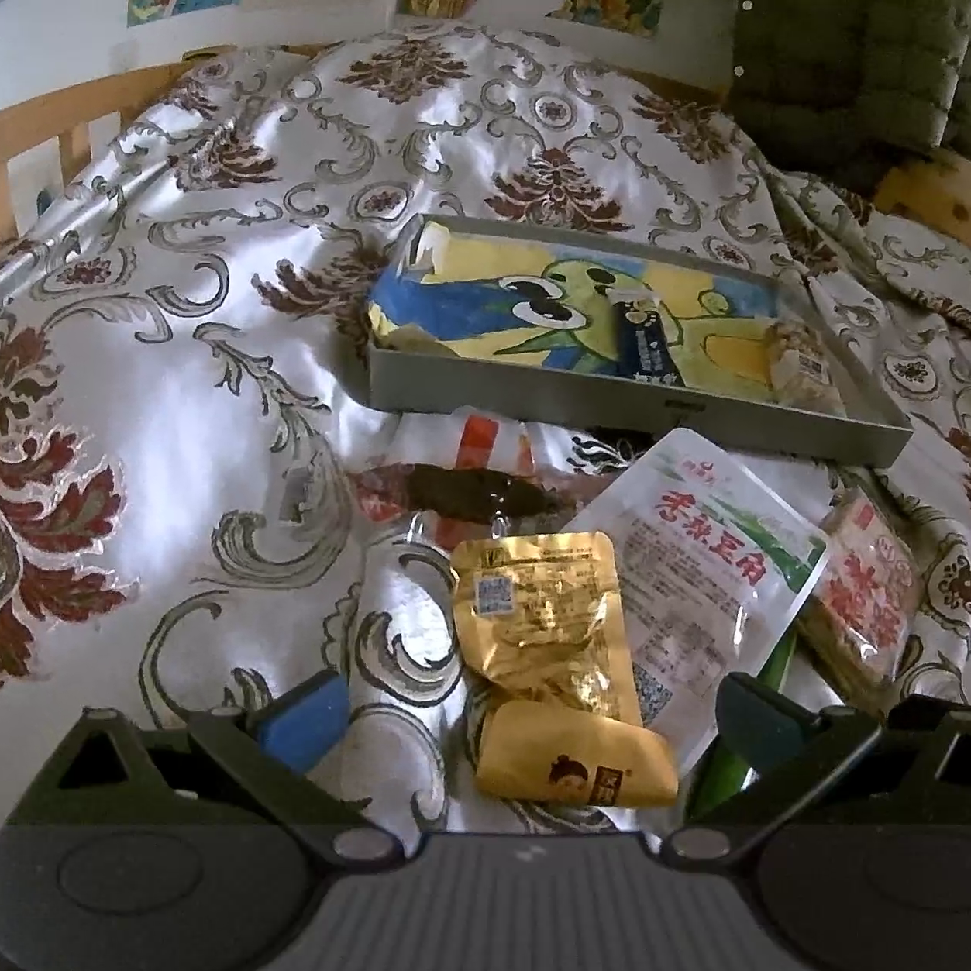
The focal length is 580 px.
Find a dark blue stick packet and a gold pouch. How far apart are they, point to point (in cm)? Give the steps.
Dark blue stick packet: pixel (644, 358), depth ~ 36.4 cm
Gold pouch: pixel (536, 603), depth ~ 20.6 cm
Offset across the image ~ 16.0 cm
Depth offset = 36.4 - 20.6 = 15.8 cm
Straight-line distance = sqrt(offset across the image**2 + depth offset**2) = sqrt(16.0**2 + 15.8**2) = 22.5 cm
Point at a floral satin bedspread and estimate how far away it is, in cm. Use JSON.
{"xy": [115, 400], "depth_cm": 18.9}
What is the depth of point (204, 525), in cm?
20.8
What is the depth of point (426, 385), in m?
0.279
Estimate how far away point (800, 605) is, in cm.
22.5
